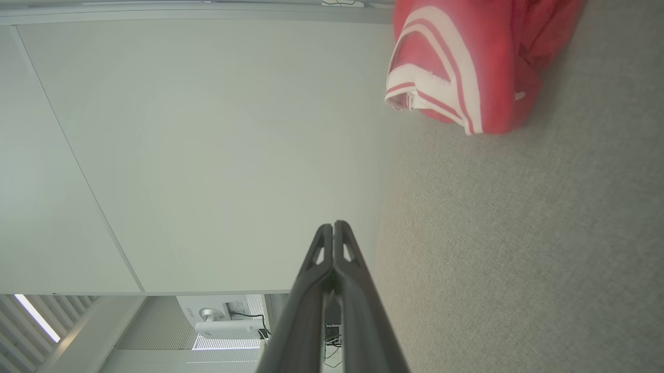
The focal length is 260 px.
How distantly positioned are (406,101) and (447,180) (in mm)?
89

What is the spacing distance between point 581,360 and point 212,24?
75.5 centimetres

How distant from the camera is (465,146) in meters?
0.216

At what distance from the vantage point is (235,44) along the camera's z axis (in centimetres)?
59.6

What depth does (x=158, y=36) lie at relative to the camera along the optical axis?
0.566 meters

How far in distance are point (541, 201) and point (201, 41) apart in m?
0.695

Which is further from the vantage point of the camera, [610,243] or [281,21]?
[281,21]

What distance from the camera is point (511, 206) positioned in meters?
0.169

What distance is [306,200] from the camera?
2.685 ft

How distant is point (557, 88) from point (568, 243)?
0.279 feet

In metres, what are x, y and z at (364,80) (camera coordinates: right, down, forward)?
(0.090, -0.274, 0.664)

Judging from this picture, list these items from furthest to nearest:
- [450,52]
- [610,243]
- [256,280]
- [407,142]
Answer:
[256,280], [407,142], [450,52], [610,243]

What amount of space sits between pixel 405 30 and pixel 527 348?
24.7 cm

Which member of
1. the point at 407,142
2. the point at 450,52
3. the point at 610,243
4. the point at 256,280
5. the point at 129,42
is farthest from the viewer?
the point at 256,280

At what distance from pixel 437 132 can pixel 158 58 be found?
65.0 cm

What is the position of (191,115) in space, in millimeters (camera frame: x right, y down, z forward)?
(-354, -180, 651)

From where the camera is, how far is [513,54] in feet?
0.434

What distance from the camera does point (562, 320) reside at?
0.448 feet

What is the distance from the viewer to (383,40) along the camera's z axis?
0.621 meters

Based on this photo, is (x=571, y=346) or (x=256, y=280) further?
(x=256, y=280)

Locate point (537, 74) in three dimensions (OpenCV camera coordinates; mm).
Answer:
(123, -66, 146)

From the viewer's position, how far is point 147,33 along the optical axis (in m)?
0.562
